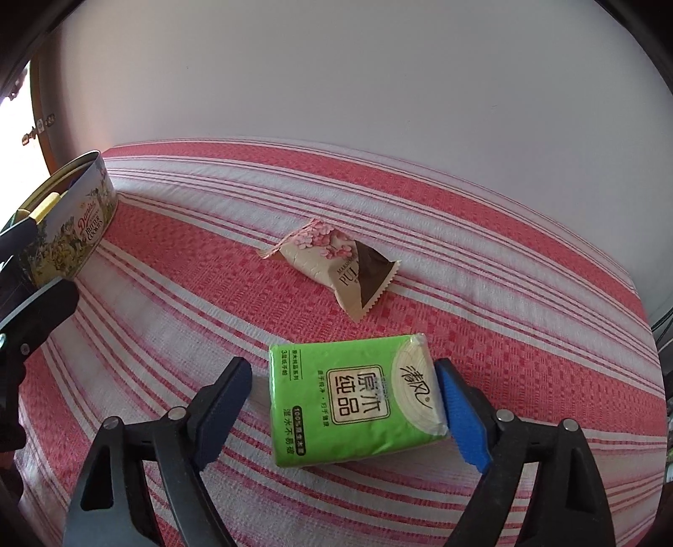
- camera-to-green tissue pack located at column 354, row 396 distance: 80 millimeters
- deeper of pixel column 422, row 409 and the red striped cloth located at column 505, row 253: The red striped cloth located at column 505, row 253
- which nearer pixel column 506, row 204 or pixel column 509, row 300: Pixel column 509, row 300
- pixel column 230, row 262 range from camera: 133 millimeters
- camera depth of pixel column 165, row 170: 215 millimeters
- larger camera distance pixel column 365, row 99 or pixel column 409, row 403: Pixel column 365, row 99
